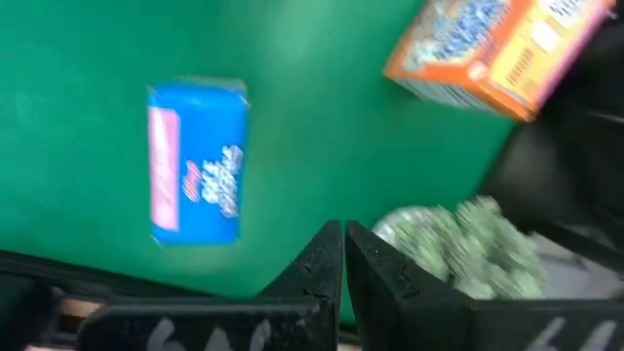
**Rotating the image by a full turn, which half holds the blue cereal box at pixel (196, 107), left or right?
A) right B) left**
B) left

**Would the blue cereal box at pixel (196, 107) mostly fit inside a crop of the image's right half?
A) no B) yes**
A) no

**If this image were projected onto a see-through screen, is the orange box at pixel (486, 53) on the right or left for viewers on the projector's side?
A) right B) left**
A) right

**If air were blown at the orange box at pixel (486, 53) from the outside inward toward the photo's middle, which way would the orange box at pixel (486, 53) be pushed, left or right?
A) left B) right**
A) left

